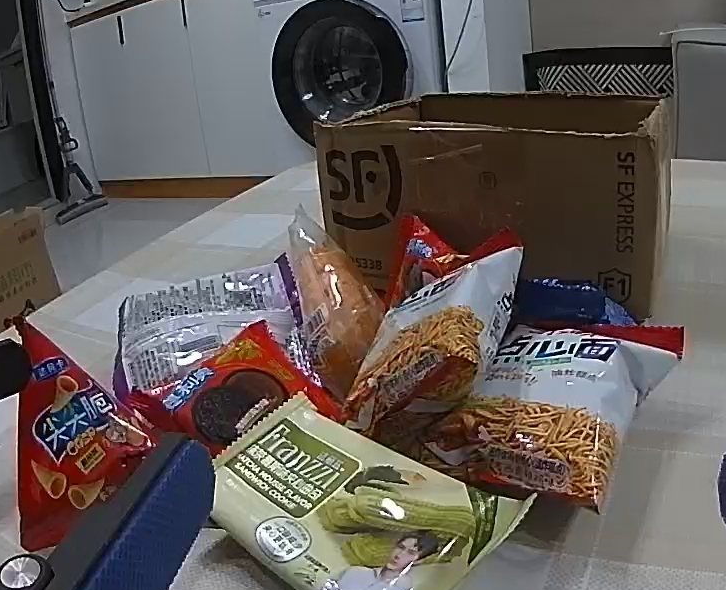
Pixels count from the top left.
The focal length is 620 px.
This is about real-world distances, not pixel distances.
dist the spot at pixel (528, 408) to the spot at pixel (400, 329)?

64 mm

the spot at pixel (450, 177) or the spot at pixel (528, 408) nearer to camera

the spot at pixel (528, 408)

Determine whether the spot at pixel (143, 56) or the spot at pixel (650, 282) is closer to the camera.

the spot at pixel (650, 282)

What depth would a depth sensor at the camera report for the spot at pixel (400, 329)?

263 mm

